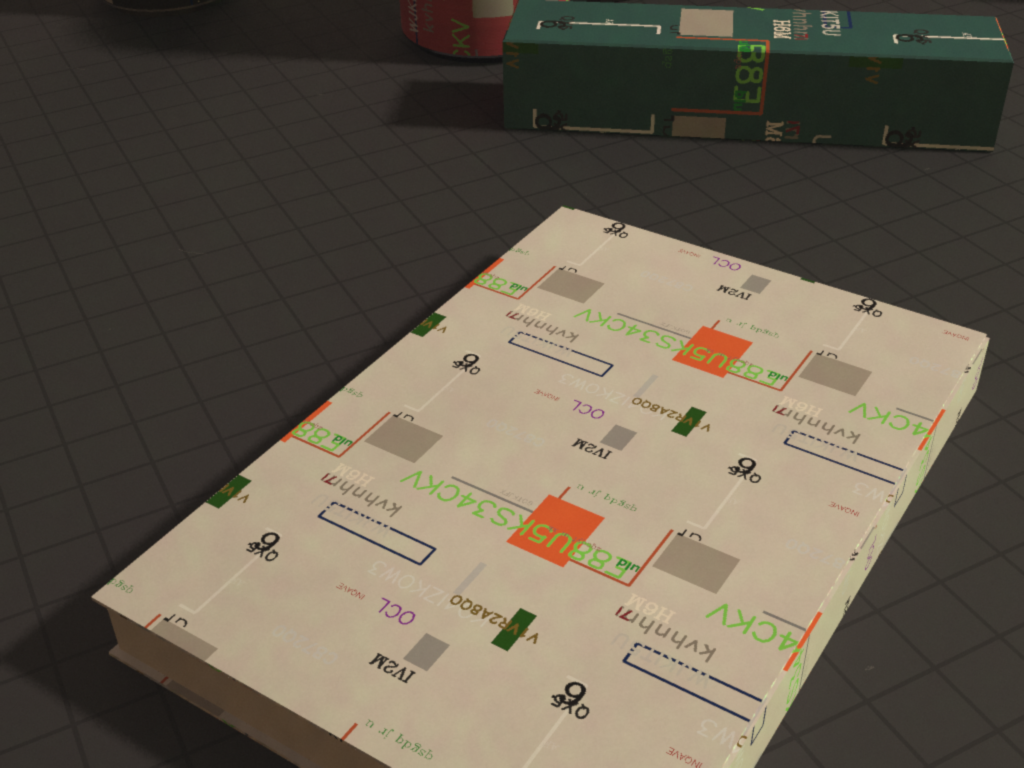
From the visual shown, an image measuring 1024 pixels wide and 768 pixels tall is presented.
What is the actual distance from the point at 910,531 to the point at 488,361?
117 mm

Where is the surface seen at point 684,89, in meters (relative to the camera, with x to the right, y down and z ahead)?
(0.064, -0.109, 0.478)

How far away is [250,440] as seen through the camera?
1.160 feet

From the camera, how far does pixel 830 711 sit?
0.913 ft

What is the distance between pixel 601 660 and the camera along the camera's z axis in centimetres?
26.6

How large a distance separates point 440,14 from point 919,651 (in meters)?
0.35

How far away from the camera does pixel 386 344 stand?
38.8cm

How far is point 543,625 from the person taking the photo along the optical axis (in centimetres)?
27.4

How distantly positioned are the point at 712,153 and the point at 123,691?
295 mm

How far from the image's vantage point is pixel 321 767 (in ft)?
0.88

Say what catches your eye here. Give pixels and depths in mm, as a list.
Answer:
- box [756, 74]: 470 mm

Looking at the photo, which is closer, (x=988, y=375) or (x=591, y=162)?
(x=988, y=375)

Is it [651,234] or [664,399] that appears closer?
[664,399]

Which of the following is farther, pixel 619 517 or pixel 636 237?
pixel 636 237

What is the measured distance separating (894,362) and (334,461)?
15.0 centimetres

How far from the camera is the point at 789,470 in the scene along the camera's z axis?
311 mm

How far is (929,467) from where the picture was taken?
33.8cm

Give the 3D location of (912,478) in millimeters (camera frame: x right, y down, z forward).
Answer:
(99, 23, 320)
